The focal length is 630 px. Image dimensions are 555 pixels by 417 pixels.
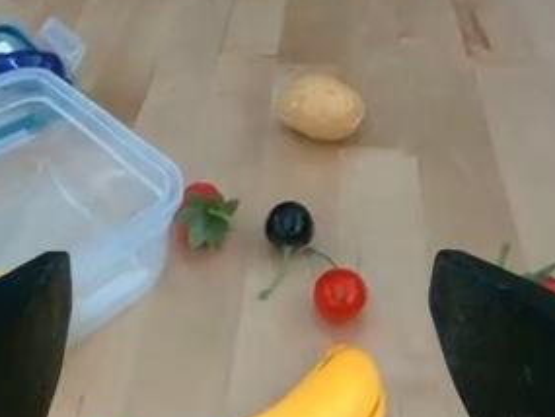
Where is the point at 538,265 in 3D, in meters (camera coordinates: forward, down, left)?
(0.340, 0.028, -0.129)

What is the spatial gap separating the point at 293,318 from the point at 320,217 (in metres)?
0.072

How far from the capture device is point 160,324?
1.021ft

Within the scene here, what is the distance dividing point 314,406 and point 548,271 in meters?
0.130

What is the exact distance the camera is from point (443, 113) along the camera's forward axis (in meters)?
0.434

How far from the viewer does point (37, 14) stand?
0.560 meters

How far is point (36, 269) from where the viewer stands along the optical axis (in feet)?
0.307

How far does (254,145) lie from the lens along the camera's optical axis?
0.413 meters

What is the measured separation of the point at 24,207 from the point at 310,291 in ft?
0.592

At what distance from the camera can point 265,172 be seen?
1.290 feet

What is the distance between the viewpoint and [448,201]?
373 millimetres

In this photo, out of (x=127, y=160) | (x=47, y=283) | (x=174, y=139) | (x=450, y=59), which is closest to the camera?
(x=47, y=283)

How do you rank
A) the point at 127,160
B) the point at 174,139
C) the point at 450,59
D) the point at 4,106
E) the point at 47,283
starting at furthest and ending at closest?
1. the point at 450,59
2. the point at 174,139
3. the point at 4,106
4. the point at 127,160
5. the point at 47,283

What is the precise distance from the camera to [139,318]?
12.37 inches

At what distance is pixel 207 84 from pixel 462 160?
18.7 cm

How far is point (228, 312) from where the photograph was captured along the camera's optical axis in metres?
0.317

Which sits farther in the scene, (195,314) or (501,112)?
(501,112)

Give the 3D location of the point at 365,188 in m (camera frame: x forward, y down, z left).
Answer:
(0.382, -0.012, -0.050)

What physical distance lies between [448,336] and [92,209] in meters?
0.300

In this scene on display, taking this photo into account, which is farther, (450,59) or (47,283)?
(450,59)

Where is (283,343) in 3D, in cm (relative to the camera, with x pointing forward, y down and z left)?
(30.5, 6.4, -0.1)

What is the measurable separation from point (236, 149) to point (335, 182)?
70 millimetres

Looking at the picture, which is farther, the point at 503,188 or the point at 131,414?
the point at 503,188
